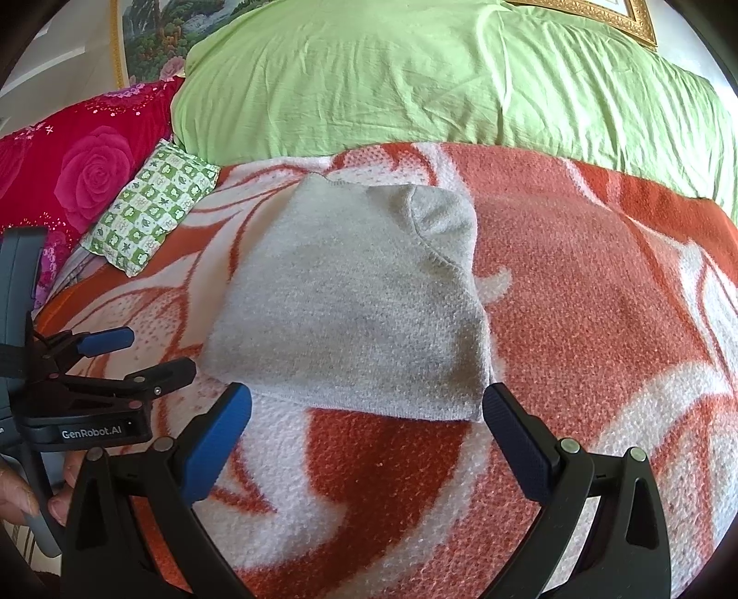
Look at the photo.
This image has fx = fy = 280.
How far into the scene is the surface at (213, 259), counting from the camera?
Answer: around 40.9 cm
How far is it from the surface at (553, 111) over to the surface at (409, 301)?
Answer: around 42.8 cm
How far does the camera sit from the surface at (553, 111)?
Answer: around 30.5 cm
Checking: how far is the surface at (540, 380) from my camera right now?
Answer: around 17.7 cm
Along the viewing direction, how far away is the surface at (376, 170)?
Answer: around 46.4 cm
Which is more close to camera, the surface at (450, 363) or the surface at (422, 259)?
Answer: the surface at (450, 363)
